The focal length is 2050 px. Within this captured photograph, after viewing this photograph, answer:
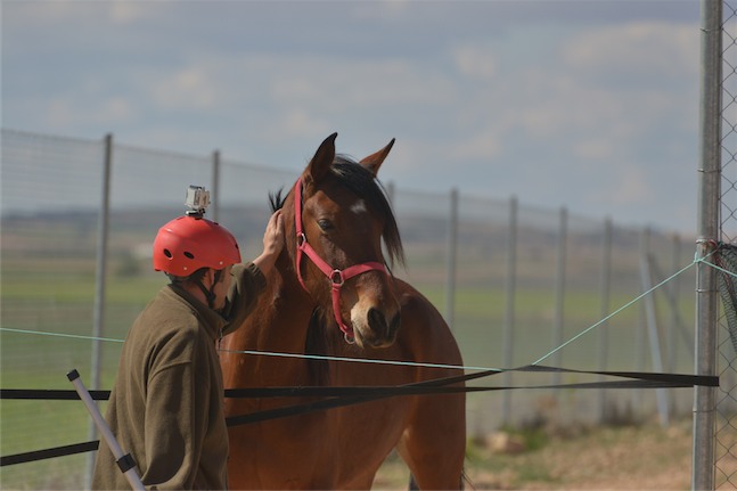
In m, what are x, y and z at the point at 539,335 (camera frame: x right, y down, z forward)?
(2.51, 1.32, 30.05)

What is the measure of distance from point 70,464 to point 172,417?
1051cm

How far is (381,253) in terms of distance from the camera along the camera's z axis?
884cm

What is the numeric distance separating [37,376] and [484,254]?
41.3 ft

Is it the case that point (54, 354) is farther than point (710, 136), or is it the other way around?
point (54, 354)

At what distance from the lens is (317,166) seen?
901 cm

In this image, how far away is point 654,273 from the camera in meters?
32.1

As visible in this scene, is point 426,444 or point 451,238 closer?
point 426,444

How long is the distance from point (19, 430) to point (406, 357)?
215 inches

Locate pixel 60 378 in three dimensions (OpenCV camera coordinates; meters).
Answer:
(-2.64, 1.14, 17.56)

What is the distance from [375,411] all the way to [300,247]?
1.69m

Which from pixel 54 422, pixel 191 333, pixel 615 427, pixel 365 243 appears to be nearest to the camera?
pixel 191 333

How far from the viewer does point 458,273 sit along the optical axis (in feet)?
89.4

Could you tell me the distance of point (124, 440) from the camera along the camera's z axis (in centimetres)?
630

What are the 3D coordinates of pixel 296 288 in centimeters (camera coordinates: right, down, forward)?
(-32, 19, 910)

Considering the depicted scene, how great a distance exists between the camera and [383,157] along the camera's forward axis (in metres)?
9.82

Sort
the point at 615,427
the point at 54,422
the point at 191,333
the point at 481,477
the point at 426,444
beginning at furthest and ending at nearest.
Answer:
the point at 615,427
the point at 481,477
the point at 54,422
the point at 426,444
the point at 191,333

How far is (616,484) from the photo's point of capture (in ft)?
69.8

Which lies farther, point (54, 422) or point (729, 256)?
point (54, 422)

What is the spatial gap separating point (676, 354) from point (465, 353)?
28.3 ft

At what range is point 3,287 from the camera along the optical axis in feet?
51.3

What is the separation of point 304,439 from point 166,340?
9.39 ft

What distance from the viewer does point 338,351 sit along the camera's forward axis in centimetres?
964
